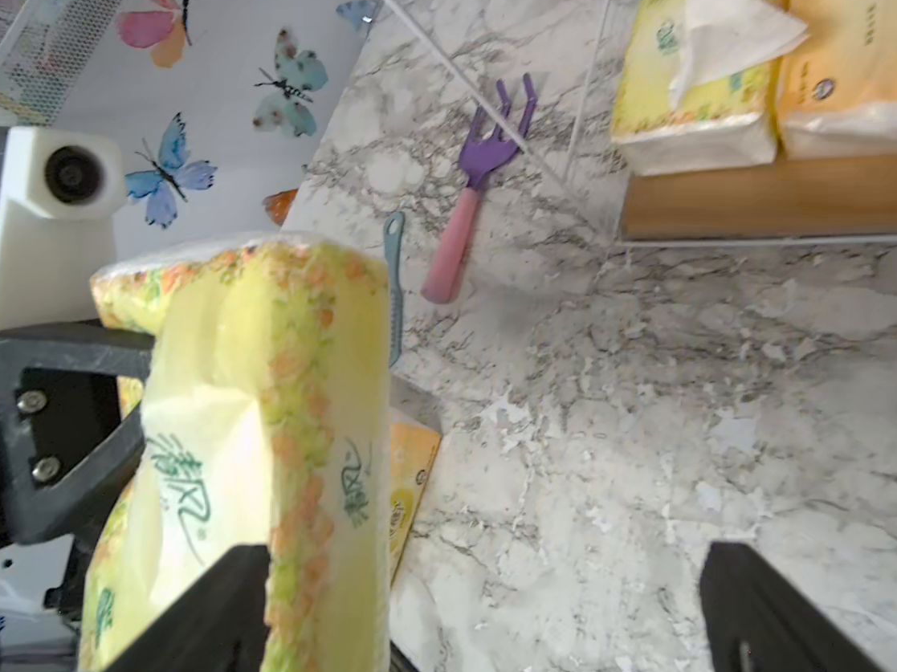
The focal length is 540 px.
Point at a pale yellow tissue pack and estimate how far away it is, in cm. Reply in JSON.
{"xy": [262, 311], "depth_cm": 12.3}
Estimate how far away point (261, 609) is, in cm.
9.4
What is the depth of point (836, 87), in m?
0.276
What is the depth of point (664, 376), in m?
0.333
